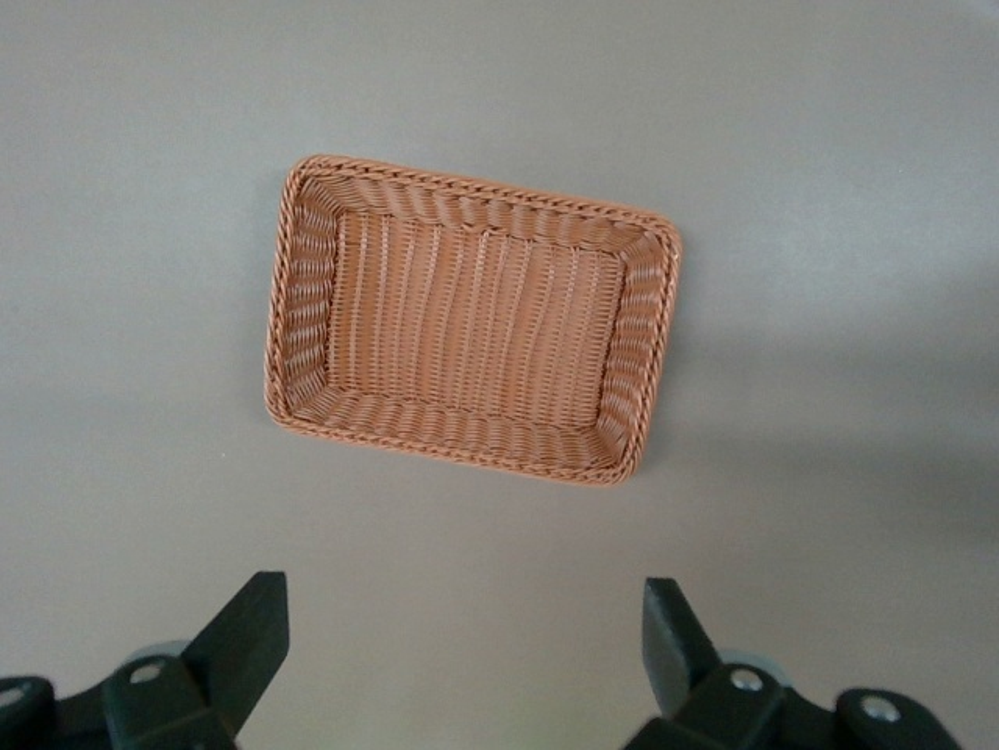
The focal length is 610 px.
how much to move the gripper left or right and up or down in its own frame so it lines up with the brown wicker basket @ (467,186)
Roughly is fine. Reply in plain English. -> The sideways and vertical offset from the gripper's axis to the brown wicker basket @ (467,186) is 0.02 m to the left and 0.20 m up.
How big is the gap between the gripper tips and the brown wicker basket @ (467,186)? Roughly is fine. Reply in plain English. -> From the end effector fingertips to the brown wicker basket @ (467,186) it is 0.42 m.
